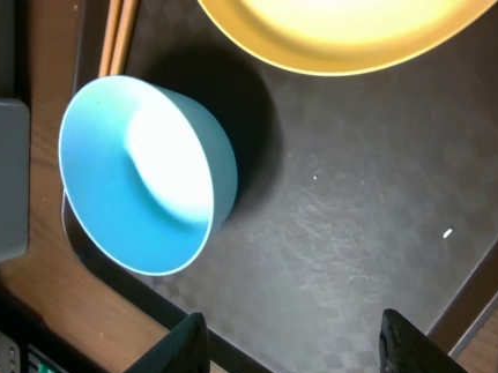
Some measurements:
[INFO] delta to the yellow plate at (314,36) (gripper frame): 1.4 centimeters to the right, 7.1 centimeters up, 14.4 centimeters forward
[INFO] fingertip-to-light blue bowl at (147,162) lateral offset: 10.2 centimeters to the left
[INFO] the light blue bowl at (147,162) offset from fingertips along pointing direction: 18.7 centimeters
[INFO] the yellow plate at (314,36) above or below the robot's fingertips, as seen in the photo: above
